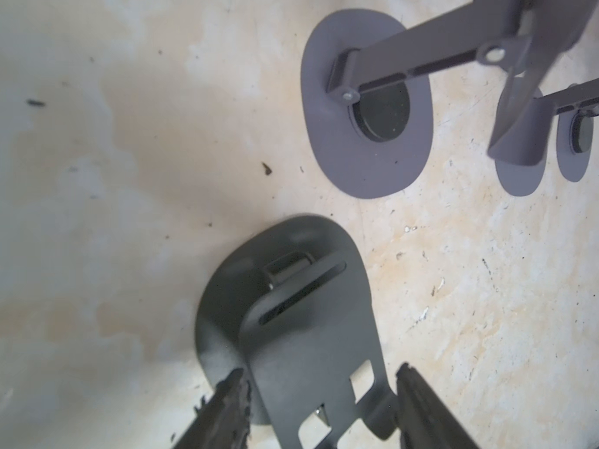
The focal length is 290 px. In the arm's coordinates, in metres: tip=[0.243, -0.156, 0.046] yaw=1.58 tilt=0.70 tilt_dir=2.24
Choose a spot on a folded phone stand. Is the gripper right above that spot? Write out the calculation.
Folded phone stand: at (296, 320)
Going straight down, the gripper lands at: (284, 348)
Gap right in the image ≈ 0.005 m
Gap up in the image ≈ 0.009 m
Image right, in the arm's axes = (cos(yaw), sin(yaw)) = (cos(1.58), sin(1.58)) = (-0.009, 1.000)
Image up, in the arm's axes = (-sin(yaw), cos(yaw)) = (-1.000, -0.009)
Move = gap right × image right + gap up × image up = 0.005 × (-0.009, 1.000) + 0.009 × (-1.000, -0.009) = (-0.009, 0.005) m
New position = tip + move = (0.243, -0.156) + (-0.009, 0.005) = (0.234, -0.151) m
Distance to move = √((-0.009)² + 0.005²) = 0.010 m
Lined up (within 0.02 m)? 0.010 < 0.02, so yes
